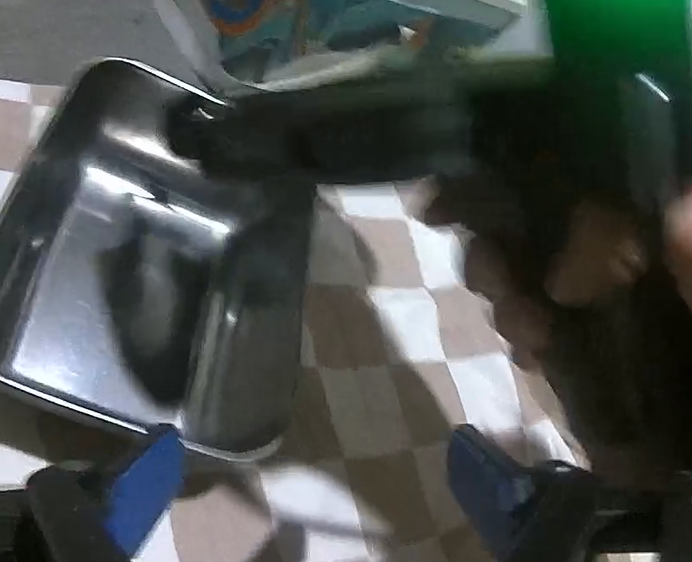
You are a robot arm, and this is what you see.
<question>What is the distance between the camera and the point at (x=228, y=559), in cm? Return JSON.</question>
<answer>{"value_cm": 20.0}</answer>
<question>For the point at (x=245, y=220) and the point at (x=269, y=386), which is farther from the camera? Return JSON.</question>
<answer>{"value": "point at (x=245, y=220)"}</answer>
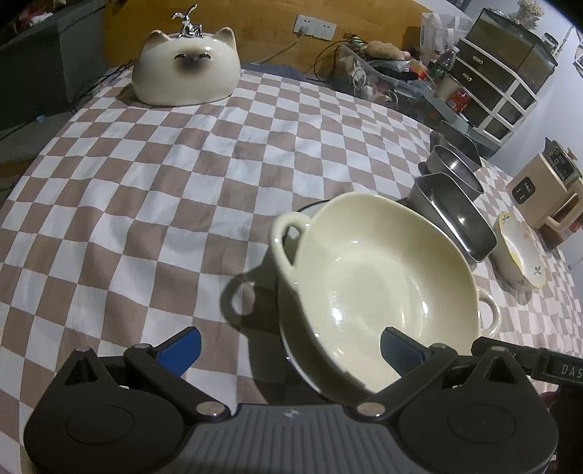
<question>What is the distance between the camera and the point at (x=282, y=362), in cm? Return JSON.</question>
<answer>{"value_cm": 20.3}</answer>
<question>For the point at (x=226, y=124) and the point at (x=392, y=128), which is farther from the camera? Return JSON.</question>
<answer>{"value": "point at (x=392, y=128)"}</answer>
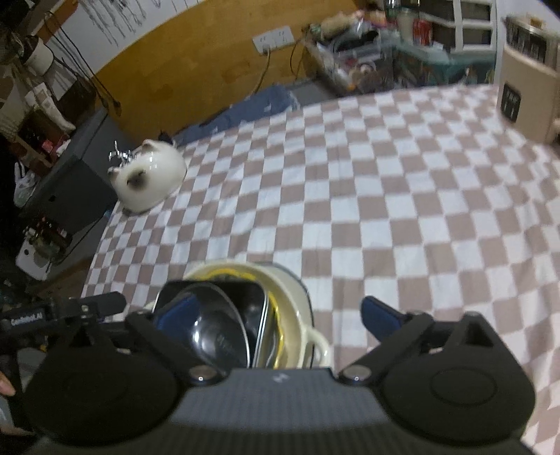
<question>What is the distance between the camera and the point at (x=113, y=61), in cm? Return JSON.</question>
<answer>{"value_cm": 78.9}</answer>
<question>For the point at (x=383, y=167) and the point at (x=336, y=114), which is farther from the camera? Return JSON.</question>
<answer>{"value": "point at (x=336, y=114)"}</answer>
